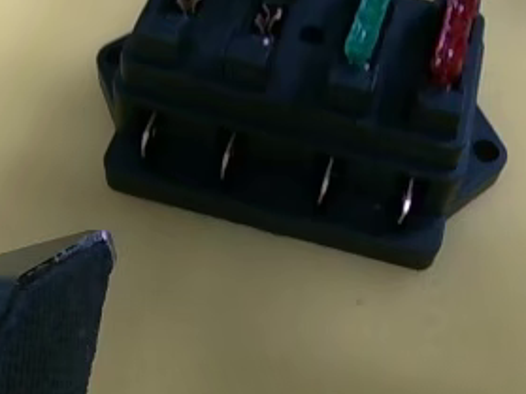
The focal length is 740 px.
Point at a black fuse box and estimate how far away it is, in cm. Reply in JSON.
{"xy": [247, 115], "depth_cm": 12.6}
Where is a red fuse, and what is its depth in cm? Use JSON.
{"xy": [449, 57], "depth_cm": 12.0}
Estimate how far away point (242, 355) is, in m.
0.127
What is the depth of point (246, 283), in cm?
13.6
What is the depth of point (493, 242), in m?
0.145
